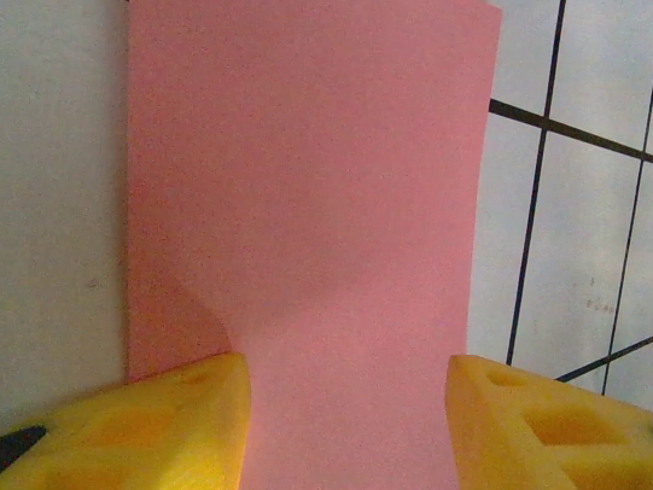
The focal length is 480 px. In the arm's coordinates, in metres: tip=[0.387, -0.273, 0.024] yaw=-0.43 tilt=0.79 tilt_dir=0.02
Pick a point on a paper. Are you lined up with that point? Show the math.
Paper: pixel (316, 176)
Spot straight below the gripper: (301, 352)
Gap right in the picture ≈ 0.004 m
Gap up in the picture ≈ 0.038 m
Picture right, in the arm's axes = (cos(yaw), sin(yaw)) = (cos(-0.43), sin(-0.43)) = (0.909, -0.417)
Picture up, in the arm's axes = (-sin(yaw), cos(yaw)) = (0.417, 0.909)
Move = gap right × picture right + gap up × picture up = 0.004 × (0.909, -0.417) + 0.038 × (0.417, 0.909) = (0.019, 0.033) m
Target = tip + move = (0.387, -0.273) + (0.019, 0.033) = (0.406, -0.240) m
Distance to move = √(0.019² + 0.033²) = 0.038 m
Lined up (within 0.02 m)? 0.038 ≥ 0.02, so no
